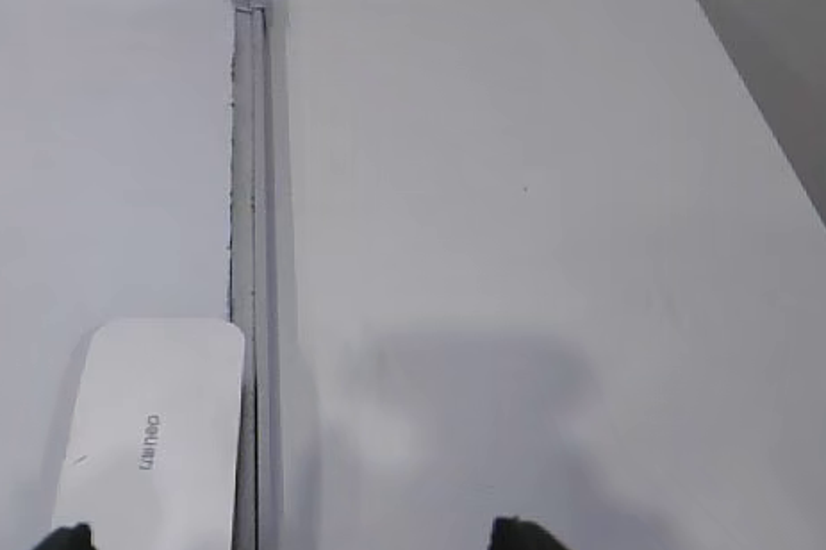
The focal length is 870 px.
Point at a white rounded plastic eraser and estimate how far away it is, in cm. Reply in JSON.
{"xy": [154, 436], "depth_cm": 32.1}
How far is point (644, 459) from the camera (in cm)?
36.8
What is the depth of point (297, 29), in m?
0.548
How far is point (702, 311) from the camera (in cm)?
41.7
